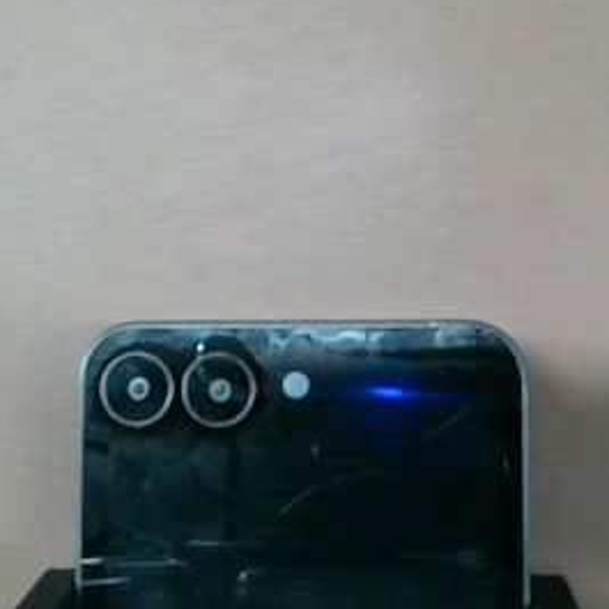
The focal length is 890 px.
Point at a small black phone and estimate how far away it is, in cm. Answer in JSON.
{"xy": [302, 571], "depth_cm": 14.3}
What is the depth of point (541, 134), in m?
0.167
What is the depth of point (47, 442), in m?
0.171
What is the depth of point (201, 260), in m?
0.170
